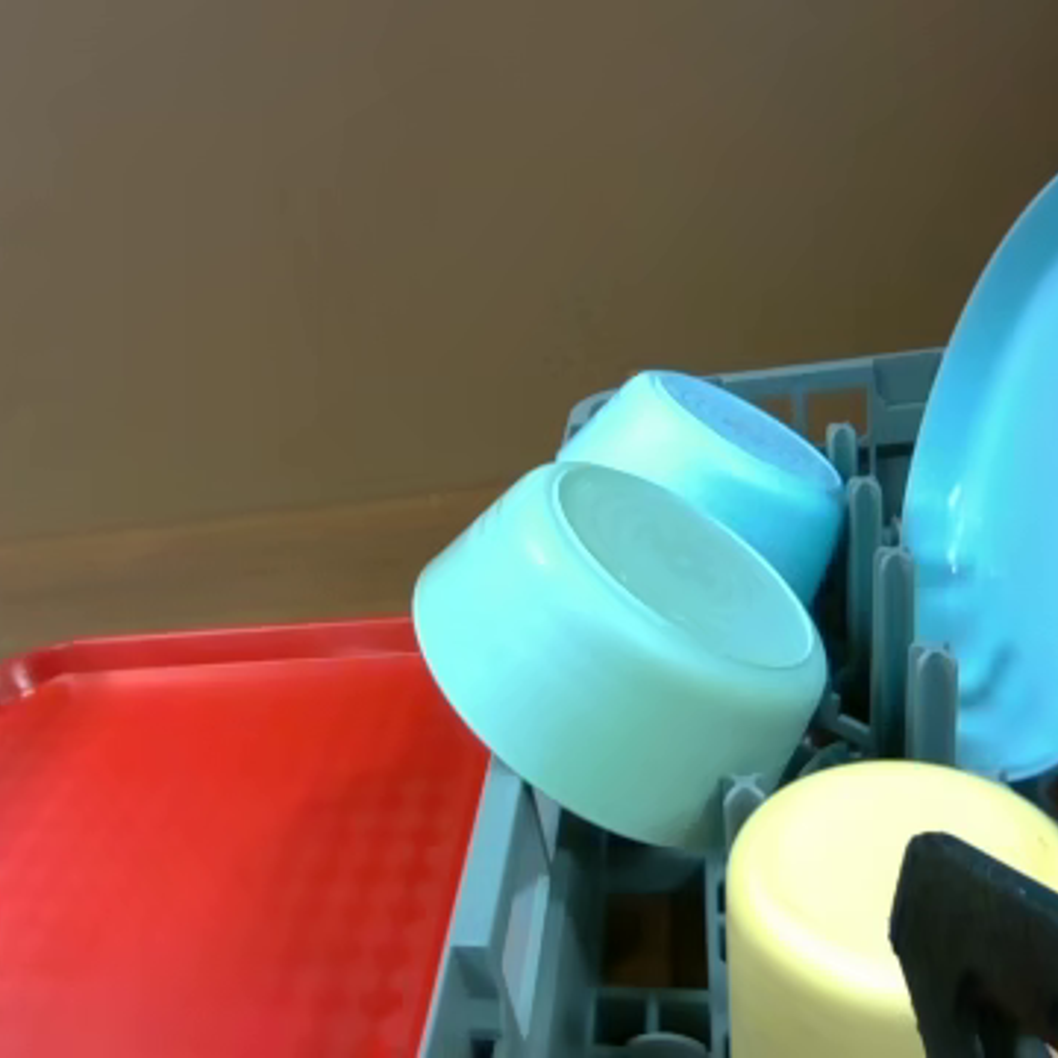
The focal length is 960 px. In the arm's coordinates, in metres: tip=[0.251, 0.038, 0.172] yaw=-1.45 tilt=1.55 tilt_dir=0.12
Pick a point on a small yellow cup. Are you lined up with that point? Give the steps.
Small yellow cup: at (818, 985)
Going straight down, the gripper lands: below the image
Error right in the image ≈ 0.047 m
Error up in the image ≈ 0.033 m
Image right, in the arm's axes = (cos(yaw), sin(yaw)) = (cos(-1.45), sin(-1.45)) = (0.121, -0.993)
Image up, in the arm's axes = (-sin(yaw), cos(yaw)) = (0.993, 0.121)
Move = error right * image right + error up * image up = 0.047 * (0.121, -0.993) + 0.033 * (0.993, 0.121) = (0.038, -0.043) m
New position = tip + move = (0.251, 0.038) + (0.038, -0.043) = (0.289, -0.005) m
Length of the move = sqrt(0.038^2 + (-0.043)^2) = 0.057 m
Lined up (within 0.02 m)? 0.057 >= 0.02, so no
